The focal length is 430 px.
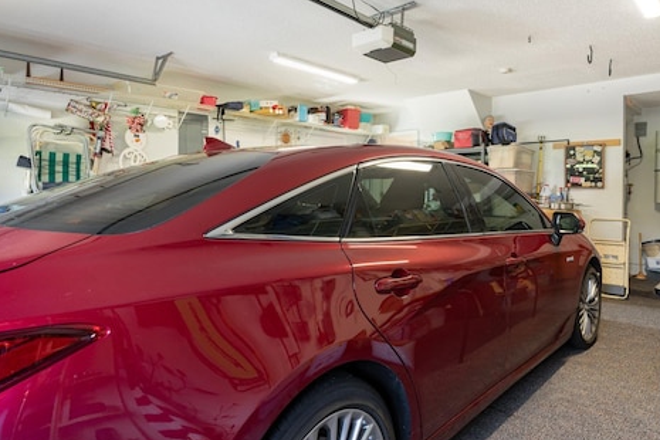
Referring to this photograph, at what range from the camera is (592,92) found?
18.3ft

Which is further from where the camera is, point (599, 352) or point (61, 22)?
point (61, 22)

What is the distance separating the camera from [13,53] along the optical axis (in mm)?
3928

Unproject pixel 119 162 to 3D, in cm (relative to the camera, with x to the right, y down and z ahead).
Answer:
(-236, -66, 487)

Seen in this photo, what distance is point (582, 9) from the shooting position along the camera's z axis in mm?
3216

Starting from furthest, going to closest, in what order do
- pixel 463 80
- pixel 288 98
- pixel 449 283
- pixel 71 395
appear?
pixel 288 98 → pixel 463 80 → pixel 449 283 → pixel 71 395

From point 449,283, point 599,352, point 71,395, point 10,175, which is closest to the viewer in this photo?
point 71,395

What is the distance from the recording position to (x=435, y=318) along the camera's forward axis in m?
1.46

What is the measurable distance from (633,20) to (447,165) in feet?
9.60

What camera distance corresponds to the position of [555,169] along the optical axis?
605 cm

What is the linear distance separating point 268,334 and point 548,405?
1922mm

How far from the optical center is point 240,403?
0.94 metres

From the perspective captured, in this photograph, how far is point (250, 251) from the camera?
1.05 meters

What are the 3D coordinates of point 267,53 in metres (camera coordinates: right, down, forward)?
(-0.65, -1.76, 4.40)

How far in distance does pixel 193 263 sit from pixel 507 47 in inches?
167

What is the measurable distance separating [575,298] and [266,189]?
2.28m

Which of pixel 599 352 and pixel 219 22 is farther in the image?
pixel 219 22

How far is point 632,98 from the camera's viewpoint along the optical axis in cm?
545

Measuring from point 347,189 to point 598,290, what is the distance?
2.60m

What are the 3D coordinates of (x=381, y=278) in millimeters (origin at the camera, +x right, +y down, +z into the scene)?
(156, 175, 1288)

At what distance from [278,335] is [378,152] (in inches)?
31.9

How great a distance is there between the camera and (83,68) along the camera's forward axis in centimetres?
416
